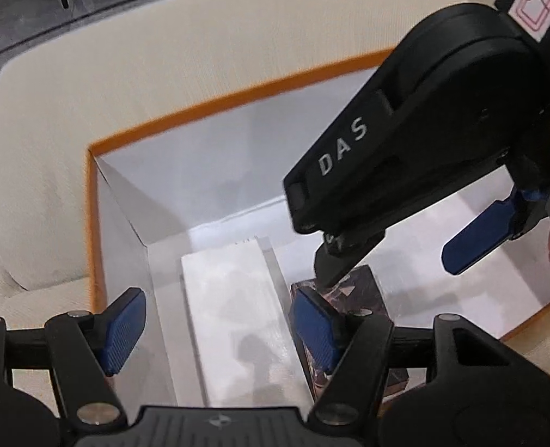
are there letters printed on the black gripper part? yes, there are white letters on it.
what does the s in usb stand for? serial
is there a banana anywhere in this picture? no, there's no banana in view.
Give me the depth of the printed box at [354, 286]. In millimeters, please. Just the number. 254
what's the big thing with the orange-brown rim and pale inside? it's an open container, like a box or tray.
